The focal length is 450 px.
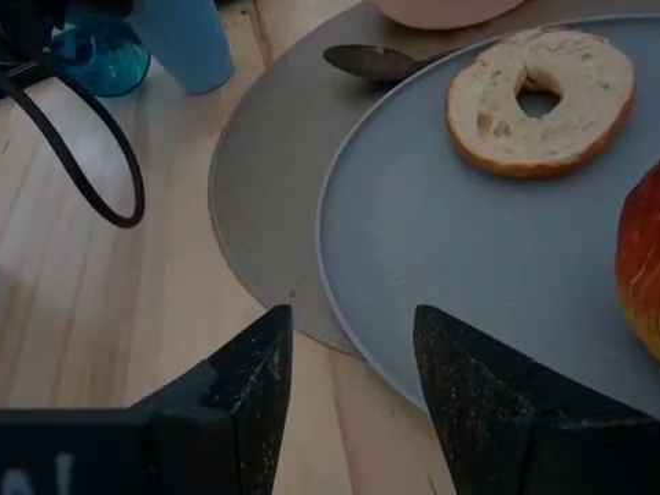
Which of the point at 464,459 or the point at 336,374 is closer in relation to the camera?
the point at 464,459

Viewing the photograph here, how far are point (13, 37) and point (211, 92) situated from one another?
0.158 metres

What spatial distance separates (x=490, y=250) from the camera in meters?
0.218

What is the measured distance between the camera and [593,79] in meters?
0.244

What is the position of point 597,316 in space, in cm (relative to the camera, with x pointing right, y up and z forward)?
(11.0, -2.9, 18.5)

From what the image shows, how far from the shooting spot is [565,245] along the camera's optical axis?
208 millimetres

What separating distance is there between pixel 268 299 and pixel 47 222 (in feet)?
0.777

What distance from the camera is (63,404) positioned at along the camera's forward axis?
9.68 inches

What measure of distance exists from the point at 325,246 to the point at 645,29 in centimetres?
22.7

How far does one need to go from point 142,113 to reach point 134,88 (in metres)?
0.053

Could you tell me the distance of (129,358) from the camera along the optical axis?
25.2 centimetres

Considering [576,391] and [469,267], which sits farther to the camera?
[469,267]

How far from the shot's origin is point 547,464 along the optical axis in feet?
0.185

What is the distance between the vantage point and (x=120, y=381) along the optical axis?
244 millimetres

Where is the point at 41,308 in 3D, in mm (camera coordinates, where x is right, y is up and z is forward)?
(-199, -42, 300)

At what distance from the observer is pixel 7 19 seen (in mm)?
273

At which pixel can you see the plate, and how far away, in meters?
(455,248), 0.225 meters

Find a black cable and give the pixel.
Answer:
[61, 147]

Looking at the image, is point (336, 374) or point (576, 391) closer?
point (576, 391)
